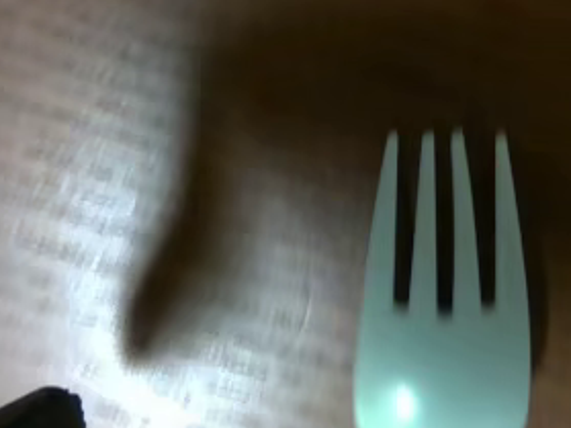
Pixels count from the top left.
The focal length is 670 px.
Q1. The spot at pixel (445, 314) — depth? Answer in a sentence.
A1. It's 9.6cm away.

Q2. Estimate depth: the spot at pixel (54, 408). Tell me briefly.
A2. Depth: 9.9cm.

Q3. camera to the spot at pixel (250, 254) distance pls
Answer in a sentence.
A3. It's 10.4cm away.

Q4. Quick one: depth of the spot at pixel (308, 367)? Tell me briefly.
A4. Close to 10.9cm.

